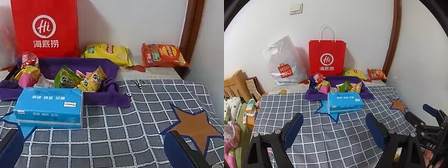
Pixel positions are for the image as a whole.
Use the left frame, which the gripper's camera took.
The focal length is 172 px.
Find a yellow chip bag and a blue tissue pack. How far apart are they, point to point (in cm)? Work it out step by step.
Yellow chip bag: at (107, 54), depth ≈ 62.8 cm
Blue tissue pack: at (49, 107), depth ≈ 36.0 cm
Gap across the image ≈ 21.7 cm
Depth gap = 62.8 - 36.0 = 26.8 cm
Straight-line distance = sqrt(gap across the image^2 + depth gap^2) = sqrt(21.7^2 + 26.8^2) = 34.5 cm
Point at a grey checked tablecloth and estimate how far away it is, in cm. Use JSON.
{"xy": [105, 157], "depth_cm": 32.0}
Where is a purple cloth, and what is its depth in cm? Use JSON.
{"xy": [113, 99], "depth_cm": 44.0}
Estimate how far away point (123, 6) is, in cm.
60.9
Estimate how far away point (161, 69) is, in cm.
63.0
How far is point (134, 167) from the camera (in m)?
0.29
